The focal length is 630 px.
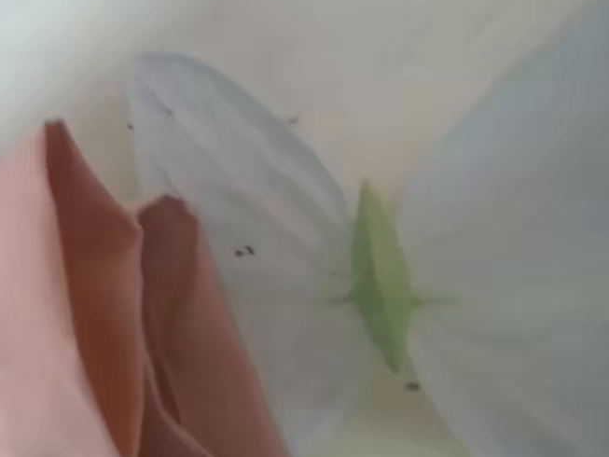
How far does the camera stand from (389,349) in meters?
0.123

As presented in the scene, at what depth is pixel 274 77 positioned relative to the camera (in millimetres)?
131

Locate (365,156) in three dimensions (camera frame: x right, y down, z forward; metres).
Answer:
(0.010, -0.013, 0.125)

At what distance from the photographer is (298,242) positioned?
12.8 cm

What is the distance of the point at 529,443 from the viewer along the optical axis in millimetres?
117

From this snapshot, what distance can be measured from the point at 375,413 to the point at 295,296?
2.4 centimetres

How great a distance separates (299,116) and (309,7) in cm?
2.0

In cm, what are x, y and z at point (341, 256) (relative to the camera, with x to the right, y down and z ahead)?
(0.5, 0.5, 12.6)

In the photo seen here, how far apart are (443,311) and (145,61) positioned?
0.257 ft

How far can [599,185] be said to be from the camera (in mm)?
117

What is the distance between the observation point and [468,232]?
12.1 cm

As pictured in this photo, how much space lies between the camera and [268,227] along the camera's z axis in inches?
5.09

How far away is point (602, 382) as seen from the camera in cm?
11.5

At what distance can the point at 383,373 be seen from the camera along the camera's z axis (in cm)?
12.3

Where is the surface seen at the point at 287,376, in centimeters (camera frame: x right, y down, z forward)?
(-0.4, 2.7, 12.7)

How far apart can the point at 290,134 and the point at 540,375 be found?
5.7cm

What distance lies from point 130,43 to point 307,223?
0.057 metres
